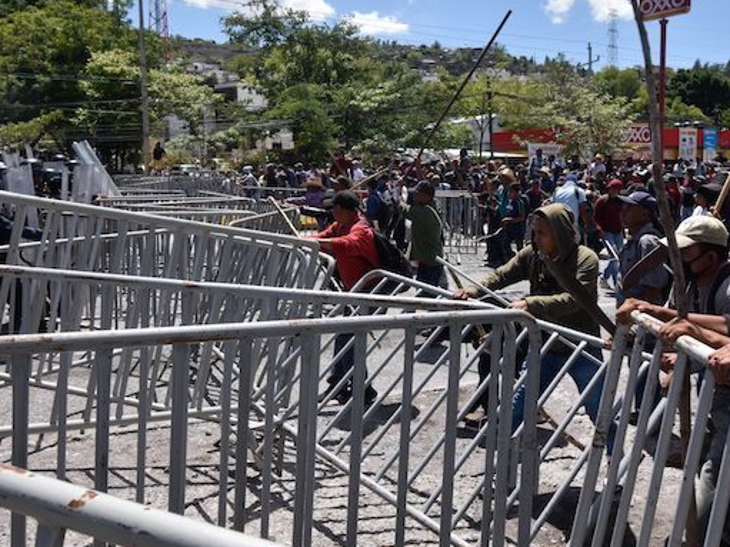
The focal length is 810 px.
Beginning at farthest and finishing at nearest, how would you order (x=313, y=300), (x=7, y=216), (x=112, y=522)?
(x=7, y=216), (x=313, y=300), (x=112, y=522)

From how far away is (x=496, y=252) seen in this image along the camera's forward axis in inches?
574

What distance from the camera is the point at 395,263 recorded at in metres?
6.73

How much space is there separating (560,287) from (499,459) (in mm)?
2187

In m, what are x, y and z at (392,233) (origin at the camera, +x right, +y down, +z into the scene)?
(0.41, -0.60, 11.98)

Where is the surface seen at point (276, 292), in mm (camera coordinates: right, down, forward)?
(-389, 81, 3590)

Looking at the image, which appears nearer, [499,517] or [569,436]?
[499,517]

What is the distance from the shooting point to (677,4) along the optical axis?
9.50 ft

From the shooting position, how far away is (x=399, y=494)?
9.58 ft

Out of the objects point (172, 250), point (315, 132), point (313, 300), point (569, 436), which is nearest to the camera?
point (313, 300)

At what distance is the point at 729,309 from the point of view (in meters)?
3.84

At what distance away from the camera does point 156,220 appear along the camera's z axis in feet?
18.3

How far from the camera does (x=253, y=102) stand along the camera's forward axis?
58.9m

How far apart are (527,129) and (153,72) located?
2916 cm

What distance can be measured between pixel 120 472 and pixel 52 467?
42 cm

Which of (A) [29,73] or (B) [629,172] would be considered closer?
(B) [629,172]

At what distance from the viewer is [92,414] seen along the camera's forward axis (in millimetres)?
4951

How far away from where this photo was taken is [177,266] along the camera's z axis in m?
5.95

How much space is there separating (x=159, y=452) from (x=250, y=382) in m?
2.74

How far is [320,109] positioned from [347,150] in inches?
108

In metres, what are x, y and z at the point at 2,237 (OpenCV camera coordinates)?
(-3.63, -0.36, 8.30)

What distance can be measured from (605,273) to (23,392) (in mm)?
10773

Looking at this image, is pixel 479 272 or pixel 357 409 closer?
pixel 357 409
